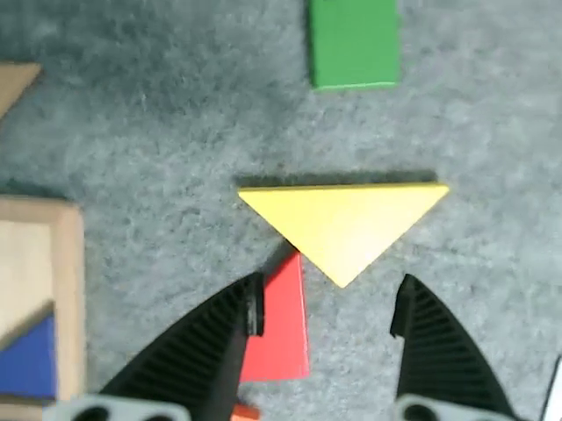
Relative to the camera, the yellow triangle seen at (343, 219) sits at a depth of 7.2 inches.
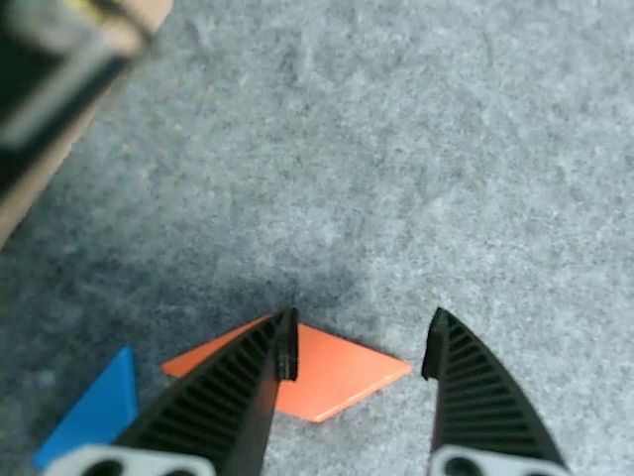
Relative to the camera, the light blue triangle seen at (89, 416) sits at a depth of 4.6 inches.
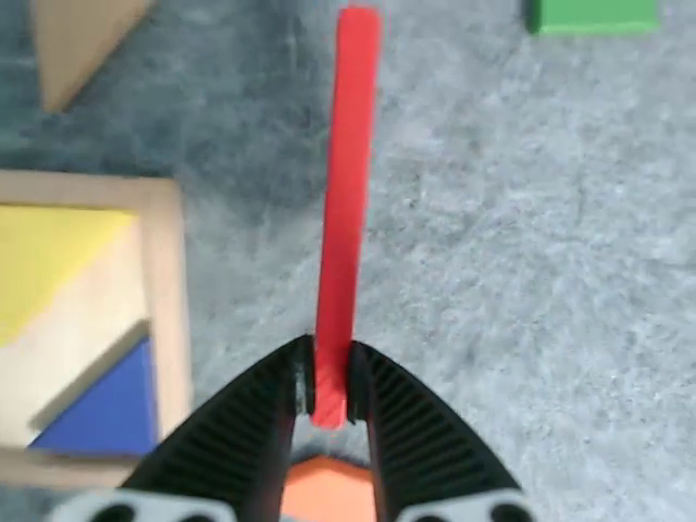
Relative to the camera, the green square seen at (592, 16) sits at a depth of 5.8 inches.
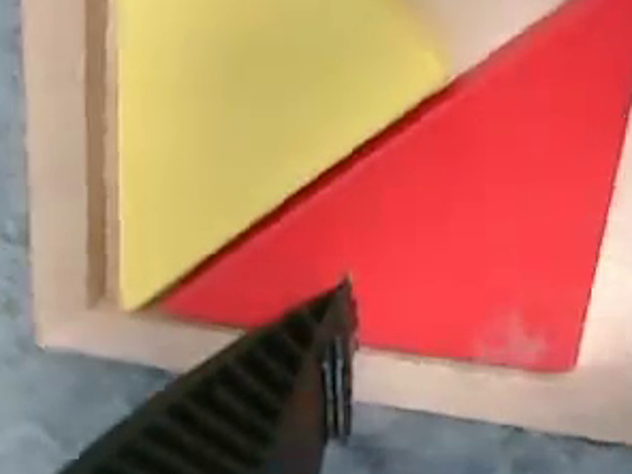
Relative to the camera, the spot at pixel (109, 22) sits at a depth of 5.9 inches.
